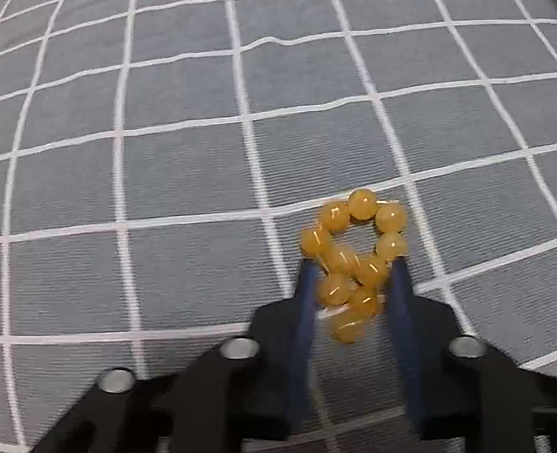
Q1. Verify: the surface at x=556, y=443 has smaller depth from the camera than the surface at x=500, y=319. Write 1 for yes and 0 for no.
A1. 1

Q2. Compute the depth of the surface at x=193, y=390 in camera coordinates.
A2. Maybe 7.1 centimeters.

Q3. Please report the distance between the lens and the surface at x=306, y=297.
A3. About 10.4 centimeters from the camera.

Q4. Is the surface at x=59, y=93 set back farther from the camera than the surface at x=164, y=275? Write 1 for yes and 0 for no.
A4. 1

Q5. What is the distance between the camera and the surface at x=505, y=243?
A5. The camera is 11.8 centimeters from the surface at x=505, y=243.

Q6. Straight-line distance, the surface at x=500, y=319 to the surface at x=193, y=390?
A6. About 9.1 centimeters apart.

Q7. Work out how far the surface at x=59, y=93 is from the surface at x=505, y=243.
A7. Roughly 18.6 centimeters in a straight line.

